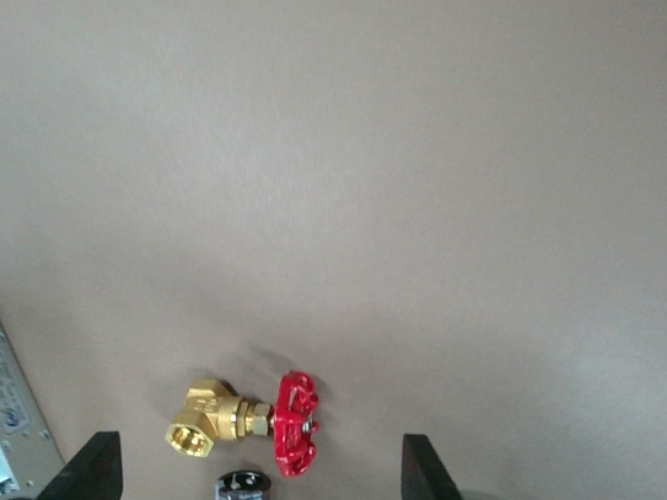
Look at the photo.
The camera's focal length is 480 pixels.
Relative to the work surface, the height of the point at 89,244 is 0.0 cm.
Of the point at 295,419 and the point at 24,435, the point at 295,419 is higher.
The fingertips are 10.4 cm off the work surface.
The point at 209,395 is 1.9 cm above the work surface.
